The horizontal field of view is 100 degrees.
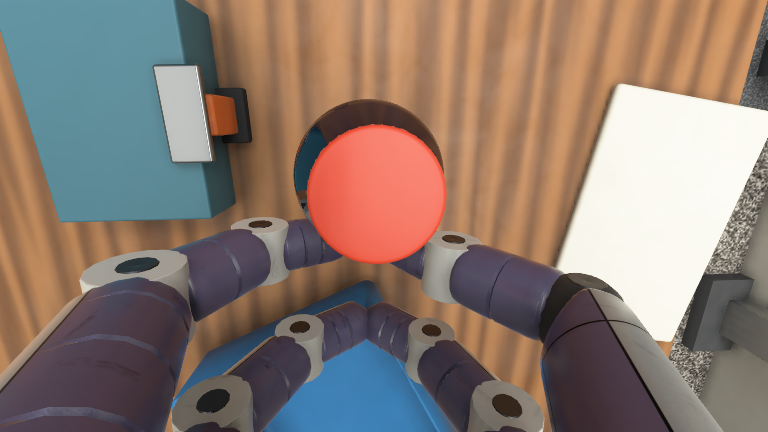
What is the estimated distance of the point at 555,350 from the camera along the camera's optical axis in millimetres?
88

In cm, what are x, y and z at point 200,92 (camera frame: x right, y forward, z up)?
(-11.4, 20.2, 7.6)

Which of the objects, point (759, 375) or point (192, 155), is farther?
point (759, 375)

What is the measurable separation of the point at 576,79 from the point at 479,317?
22.1 centimetres

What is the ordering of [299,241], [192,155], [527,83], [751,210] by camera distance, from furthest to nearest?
[751,210] → [527,83] → [192,155] → [299,241]

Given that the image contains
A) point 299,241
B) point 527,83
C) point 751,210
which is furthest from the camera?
point 751,210

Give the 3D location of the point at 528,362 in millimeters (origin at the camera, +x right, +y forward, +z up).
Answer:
(146, 330, -148)

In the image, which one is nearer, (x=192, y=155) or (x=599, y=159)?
(x=192, y=155)

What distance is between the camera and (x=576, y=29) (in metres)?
0.245

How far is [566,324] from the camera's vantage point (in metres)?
0.092

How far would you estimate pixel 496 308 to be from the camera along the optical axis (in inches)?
4.87

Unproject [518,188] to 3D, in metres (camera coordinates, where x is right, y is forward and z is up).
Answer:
(0.115, 0.278, 0.023)

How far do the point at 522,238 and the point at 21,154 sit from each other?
41.5 cm

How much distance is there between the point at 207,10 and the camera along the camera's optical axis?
23.2cm

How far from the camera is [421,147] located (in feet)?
0.219

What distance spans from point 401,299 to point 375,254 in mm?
245

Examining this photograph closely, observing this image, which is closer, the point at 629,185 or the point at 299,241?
the point at 299,241

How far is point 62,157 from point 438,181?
0.268 m

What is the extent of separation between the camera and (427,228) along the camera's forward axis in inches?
2.76

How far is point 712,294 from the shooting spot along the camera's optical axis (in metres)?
1.172

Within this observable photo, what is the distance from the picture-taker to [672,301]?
0.307 meters

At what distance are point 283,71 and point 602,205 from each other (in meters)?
0.282

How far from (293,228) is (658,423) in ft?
0.457
